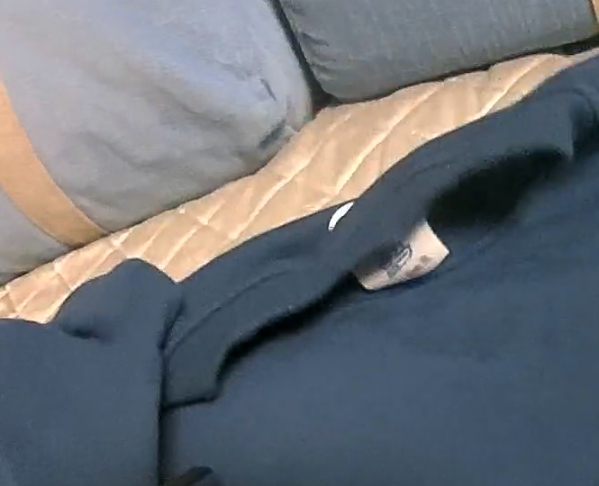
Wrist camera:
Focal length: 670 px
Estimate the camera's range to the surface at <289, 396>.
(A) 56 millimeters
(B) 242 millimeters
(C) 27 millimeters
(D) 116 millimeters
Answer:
B
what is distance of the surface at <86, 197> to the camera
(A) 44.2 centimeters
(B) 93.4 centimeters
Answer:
A
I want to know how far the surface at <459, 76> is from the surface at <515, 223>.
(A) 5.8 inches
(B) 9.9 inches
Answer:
A
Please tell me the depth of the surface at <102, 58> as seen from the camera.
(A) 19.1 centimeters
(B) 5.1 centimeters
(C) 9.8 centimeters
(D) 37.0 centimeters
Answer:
D
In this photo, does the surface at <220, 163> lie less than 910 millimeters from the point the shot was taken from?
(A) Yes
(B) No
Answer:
A
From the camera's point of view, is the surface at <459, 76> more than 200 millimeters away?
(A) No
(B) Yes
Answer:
B
